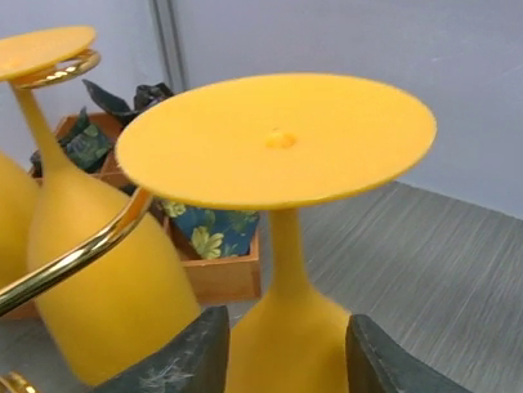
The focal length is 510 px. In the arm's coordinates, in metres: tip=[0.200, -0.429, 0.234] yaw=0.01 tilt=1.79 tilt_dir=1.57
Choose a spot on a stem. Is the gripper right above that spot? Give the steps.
Stem: pixel (54, 159)
Where the gripper would land: (286, 321)
Error right in the image ≈ -0.112 m
Error up in the image ≈ 0.110 m
Image right, in the arm's axes = (cos(yaw), sin(yaw)) = (cos(0.01), sin(0.01)) = (1.000, 0.010)
Image up, in the arm's axes = (-sin(yaw), cos(yaw)) = (-0.010, 1.000)
Move = error right * image right + error up * image up = -0.112 * (1.000, 0.010) + 0.110 * (-0.010, 1.000) = (-0.113, 0.109) m
Target = tip + move = (0.200, -0.429) + (-0.113, 0.109) = (0.087, -0.320) m
Distance to move = sqrt((-0.113)^2 + 0.109^2) = 0.157 m
Lined up (within 0.02 m)? 0.157 >= 0.02, so no
